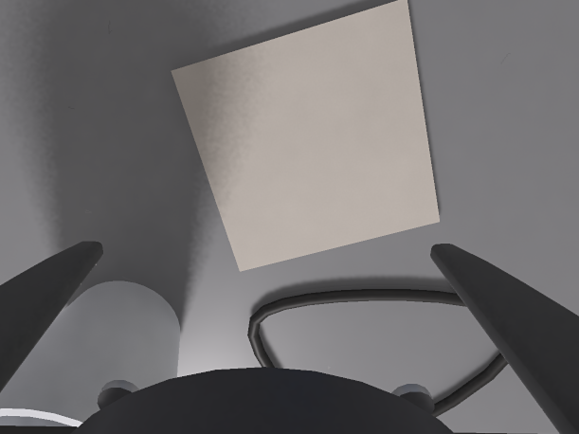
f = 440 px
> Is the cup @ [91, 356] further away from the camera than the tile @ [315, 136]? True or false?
False
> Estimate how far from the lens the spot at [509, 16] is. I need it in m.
The estimated depth of the spot at [509, 16] from the camera is 0.192 m.
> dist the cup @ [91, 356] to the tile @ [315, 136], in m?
The distance from the cup @ [91, 356] to the tile @ [315, 136] is 0.132 m.
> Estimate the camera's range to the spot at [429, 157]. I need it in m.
The depth of the spot at [429, 157] is 0.209 m.
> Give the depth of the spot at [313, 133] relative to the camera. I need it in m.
The depth of the spot at [313, 133] is 0.201 m.
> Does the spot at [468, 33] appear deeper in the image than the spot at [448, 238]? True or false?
False
